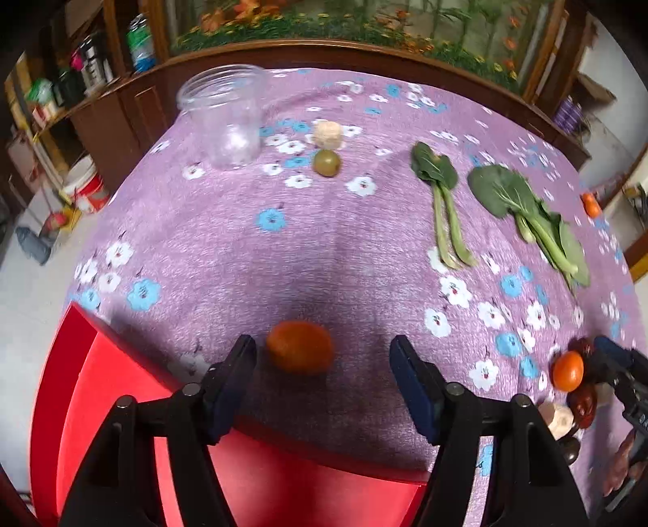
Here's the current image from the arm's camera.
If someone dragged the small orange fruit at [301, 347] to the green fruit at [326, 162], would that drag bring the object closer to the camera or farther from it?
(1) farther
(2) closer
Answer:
1
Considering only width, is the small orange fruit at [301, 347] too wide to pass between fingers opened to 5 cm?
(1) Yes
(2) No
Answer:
2
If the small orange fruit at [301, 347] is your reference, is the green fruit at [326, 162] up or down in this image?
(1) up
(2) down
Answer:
1
